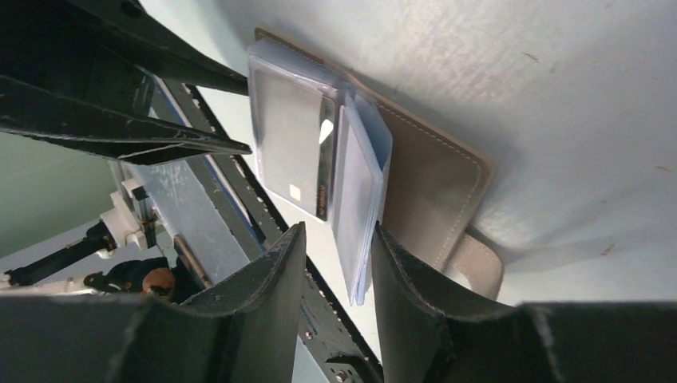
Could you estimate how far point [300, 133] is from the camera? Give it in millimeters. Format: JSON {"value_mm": 190}
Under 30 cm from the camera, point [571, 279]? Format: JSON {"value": true}
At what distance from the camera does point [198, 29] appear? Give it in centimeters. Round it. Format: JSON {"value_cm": 26}
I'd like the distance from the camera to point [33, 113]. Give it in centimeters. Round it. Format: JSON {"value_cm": 15}
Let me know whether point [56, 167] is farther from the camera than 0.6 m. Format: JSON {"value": true}
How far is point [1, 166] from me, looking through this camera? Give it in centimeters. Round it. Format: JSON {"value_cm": 126}
